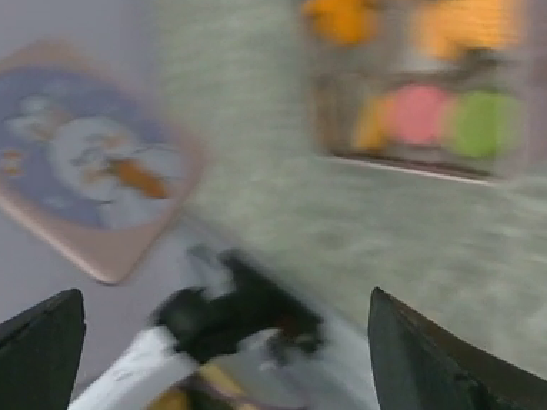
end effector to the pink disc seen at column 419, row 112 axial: 9.5 inches
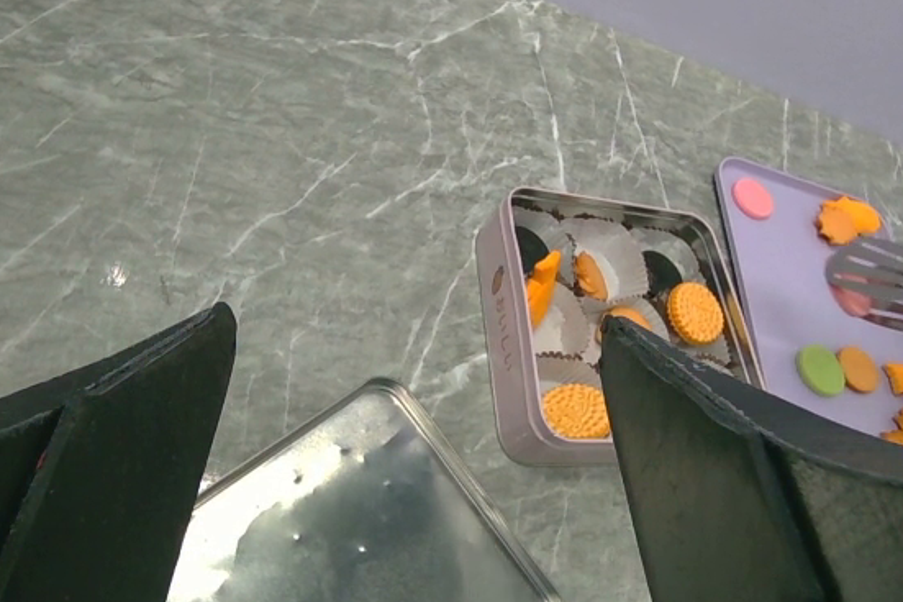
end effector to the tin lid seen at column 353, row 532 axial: 0.9 inches
